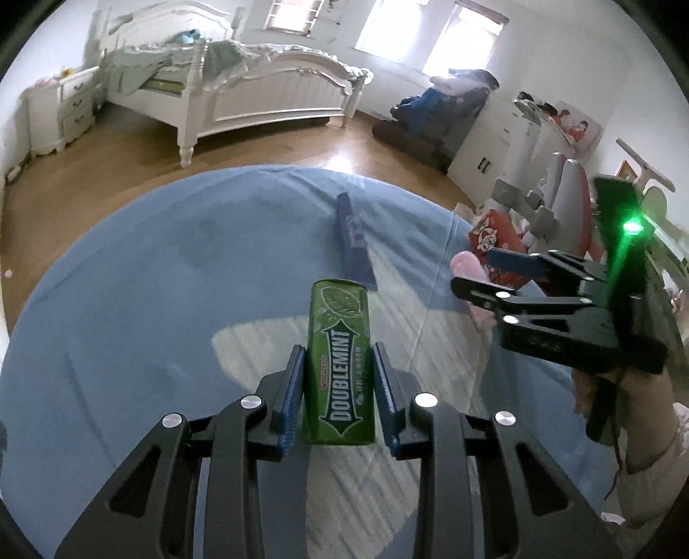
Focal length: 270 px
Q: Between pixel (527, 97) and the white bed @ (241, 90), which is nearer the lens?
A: The white bed @ (241, 90)
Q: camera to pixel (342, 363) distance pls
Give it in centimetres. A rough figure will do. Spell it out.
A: Eleven centimetres
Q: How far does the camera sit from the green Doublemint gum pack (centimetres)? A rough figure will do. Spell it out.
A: Eleven centimetres
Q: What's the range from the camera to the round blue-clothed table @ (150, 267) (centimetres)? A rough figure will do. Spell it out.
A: Thirteen centimetres
